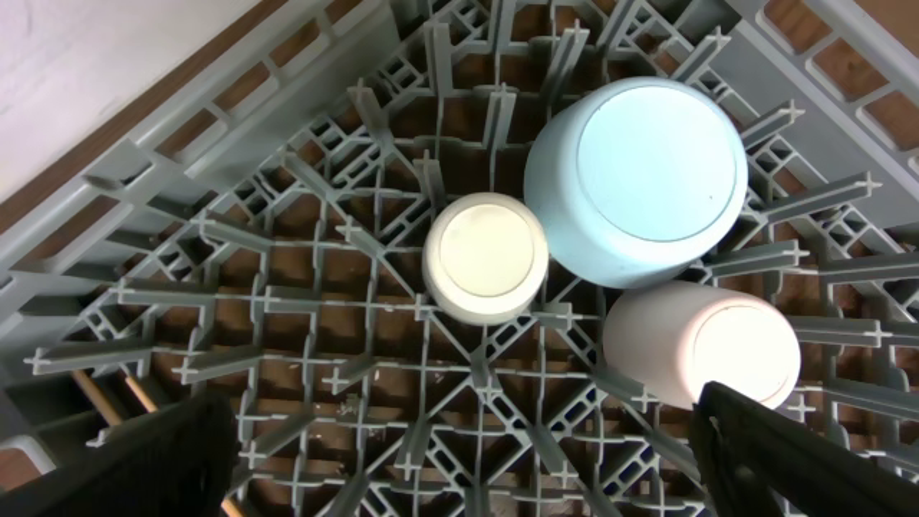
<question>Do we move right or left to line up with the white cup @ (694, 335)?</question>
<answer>right</answer>
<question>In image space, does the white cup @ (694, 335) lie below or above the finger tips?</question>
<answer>above</answer>
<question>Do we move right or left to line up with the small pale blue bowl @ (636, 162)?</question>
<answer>right</answer>
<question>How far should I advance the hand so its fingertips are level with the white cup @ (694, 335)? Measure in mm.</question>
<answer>about 113 mm</answer>
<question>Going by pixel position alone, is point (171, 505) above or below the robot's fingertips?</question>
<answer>below</answer>
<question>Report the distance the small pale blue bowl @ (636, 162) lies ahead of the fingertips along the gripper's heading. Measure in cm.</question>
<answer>about 15.9 cm</answer>
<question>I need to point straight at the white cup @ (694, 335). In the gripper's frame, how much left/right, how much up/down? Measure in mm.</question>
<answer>right by 112 mm and down by 54 mm</answer>
